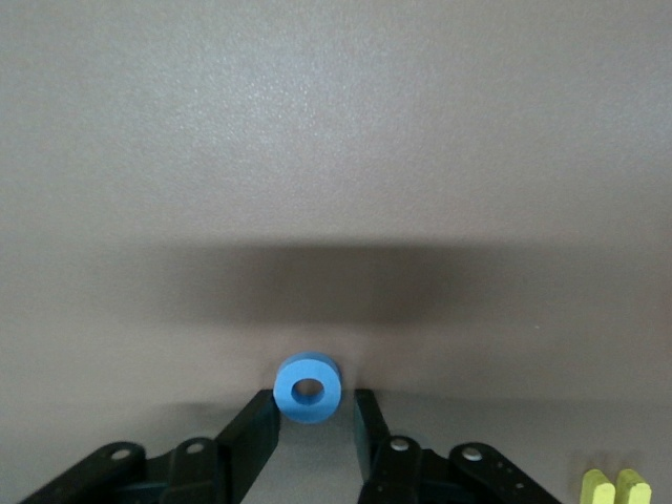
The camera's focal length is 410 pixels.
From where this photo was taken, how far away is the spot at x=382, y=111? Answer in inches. 5.5 in.
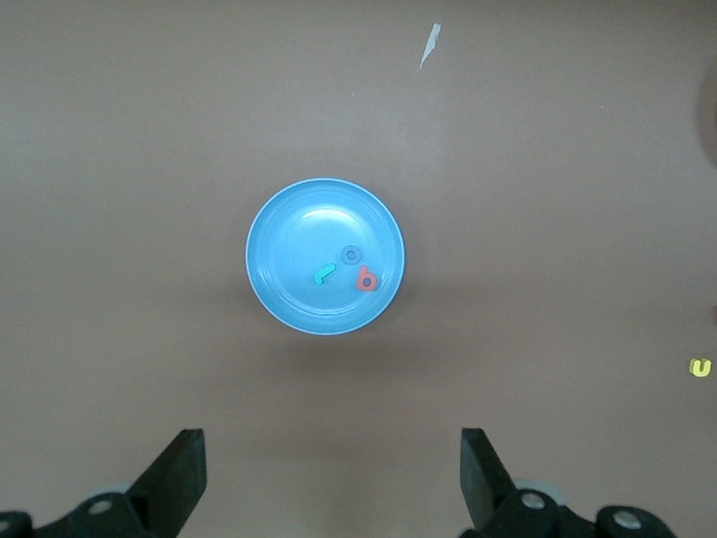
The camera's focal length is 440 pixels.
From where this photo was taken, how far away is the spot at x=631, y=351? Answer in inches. 23.3 in.
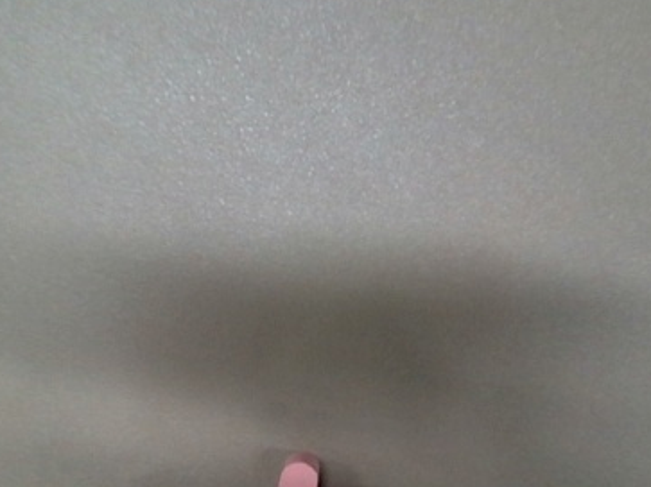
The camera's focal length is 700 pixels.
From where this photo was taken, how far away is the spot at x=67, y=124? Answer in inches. 6.2 in.
